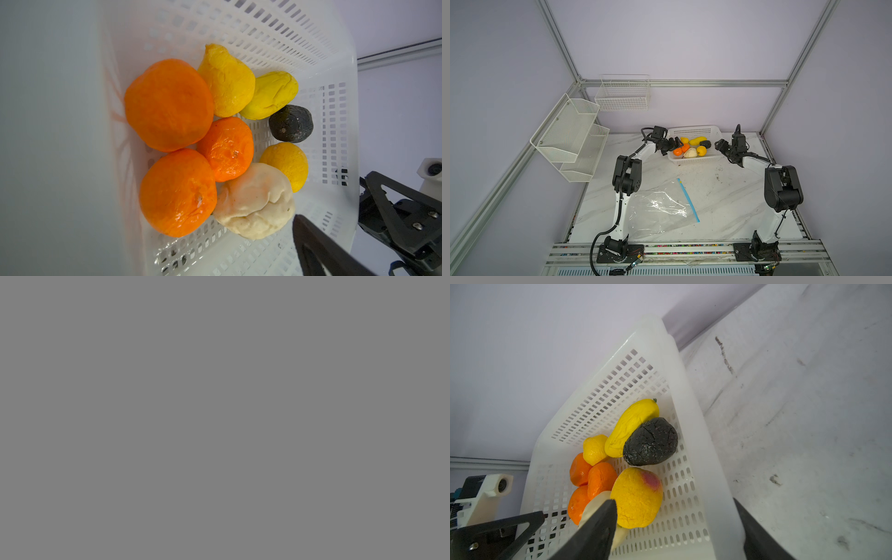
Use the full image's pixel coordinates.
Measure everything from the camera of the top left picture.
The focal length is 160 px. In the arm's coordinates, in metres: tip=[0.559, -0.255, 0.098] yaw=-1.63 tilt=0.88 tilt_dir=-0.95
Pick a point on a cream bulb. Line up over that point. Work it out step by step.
Cream bulb: pixel (256, 203)
Where the gripper would land: (194, 213)
Gap right in the picture ≈ 0.069 m
Gap up in the picture ≈ -0.008 m, ignoring height (the point only appears above the landing spot because of the viewpoint)
Picture right, in the arm's axes = (cos(yaw), sin(yaw)) = (cos(-1.63), sin(-1.63)) = (-0.059, -0.998)
Picture up, in the arm's axes = (-sin(yaw), cos(yaw)) = (0.998, -0.059)
Move = gap right * picture right + gap up * picture up = 0.069 * (-0.059, -0.998) + (-0.008) * (0.998, -0.059) = (-0.012, -0.068) m
Target = tip + move = (0.559, -0.255) + (-0.012, -0.068) = (0.547, -0.323) m
Length of the move = sqrt((-0.012)^2 + (-0.068)^2) = 0.069 m
Already lined up (within 0.02 m)? 0.069 >= 0.02, so no
